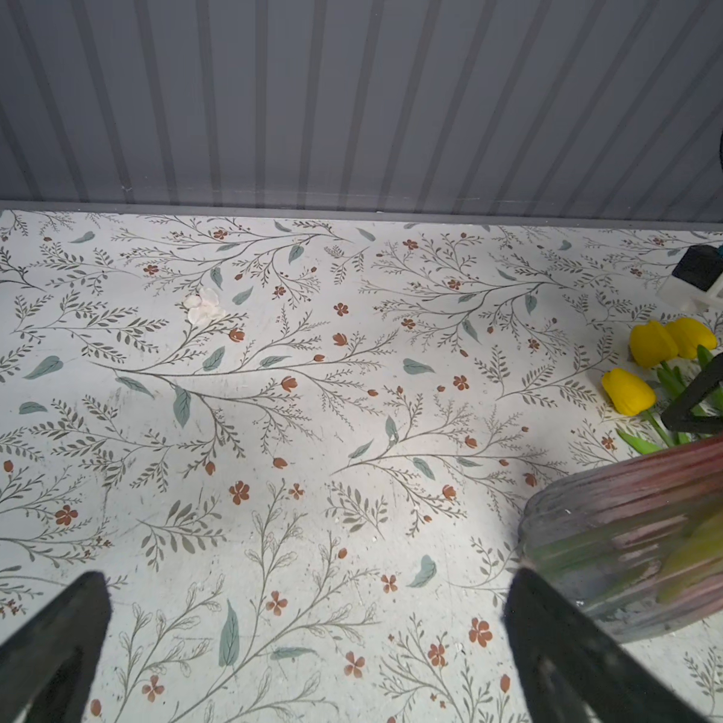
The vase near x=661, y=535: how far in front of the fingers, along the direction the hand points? Estimated 0.090 metres.
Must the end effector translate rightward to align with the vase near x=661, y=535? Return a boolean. True
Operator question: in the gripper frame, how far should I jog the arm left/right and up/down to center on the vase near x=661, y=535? You'd move 0.189 metres right and 0.087 metres down.
